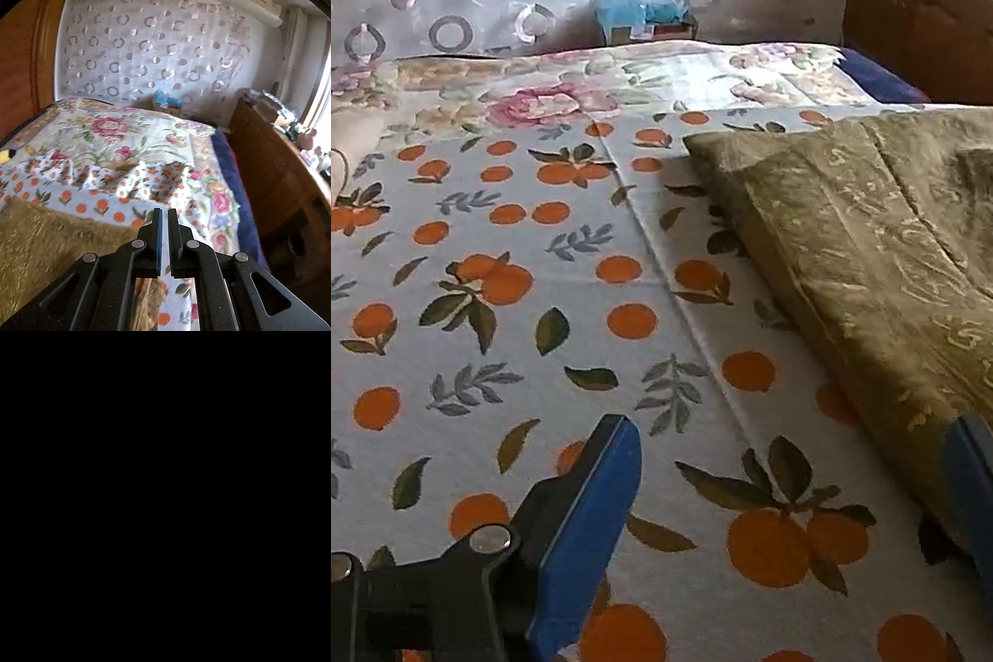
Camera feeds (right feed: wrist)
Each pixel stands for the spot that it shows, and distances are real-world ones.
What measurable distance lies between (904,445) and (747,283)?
0.347 feet

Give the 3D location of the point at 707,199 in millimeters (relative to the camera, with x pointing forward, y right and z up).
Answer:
(298, 23, 68)

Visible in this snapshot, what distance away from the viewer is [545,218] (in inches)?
11.19

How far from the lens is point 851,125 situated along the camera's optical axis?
31.4 centimetres

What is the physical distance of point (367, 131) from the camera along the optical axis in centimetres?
32.5

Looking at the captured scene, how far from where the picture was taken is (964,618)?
135 mm

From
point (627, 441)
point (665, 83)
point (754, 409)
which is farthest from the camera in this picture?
point (665, 83)

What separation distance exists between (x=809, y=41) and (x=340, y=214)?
2.113 m

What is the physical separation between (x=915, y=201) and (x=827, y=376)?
0.124 meters

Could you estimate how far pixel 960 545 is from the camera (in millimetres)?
152

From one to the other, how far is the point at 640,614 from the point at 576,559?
2.73 inches

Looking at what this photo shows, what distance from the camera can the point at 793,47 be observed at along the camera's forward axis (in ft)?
4.301

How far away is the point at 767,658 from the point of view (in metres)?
0.134

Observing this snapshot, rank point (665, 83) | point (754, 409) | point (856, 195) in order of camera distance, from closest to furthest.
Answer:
point (754, 409), point (856, 195), point (665, 83)

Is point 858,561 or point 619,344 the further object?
point 619,344

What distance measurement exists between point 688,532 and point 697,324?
90 millimetres

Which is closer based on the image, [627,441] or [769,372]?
[627,441]

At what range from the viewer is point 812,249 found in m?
0.236

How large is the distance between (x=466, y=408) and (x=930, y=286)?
185 mm

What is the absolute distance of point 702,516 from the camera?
0.167 metres

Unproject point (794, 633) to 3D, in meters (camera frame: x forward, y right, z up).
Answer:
(0.138, 0.031, -0.082)

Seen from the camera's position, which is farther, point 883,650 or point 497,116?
point 497,116

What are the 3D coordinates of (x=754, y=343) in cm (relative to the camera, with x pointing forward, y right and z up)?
(22.0, 3.5, -0.5)
